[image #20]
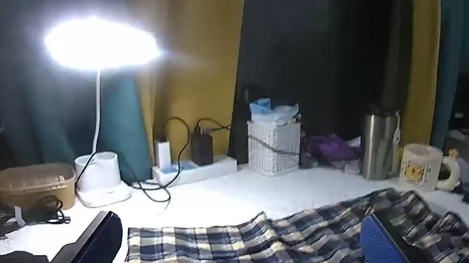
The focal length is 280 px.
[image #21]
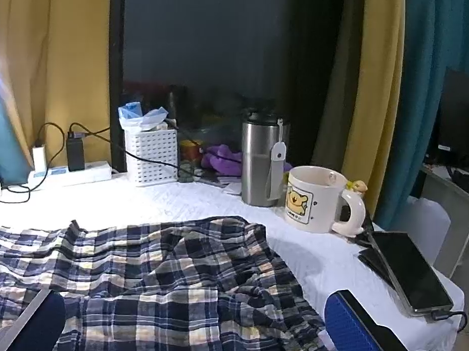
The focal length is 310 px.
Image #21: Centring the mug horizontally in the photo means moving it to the left.
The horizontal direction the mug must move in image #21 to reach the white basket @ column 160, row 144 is left.
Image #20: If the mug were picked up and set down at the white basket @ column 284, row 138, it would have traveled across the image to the left.
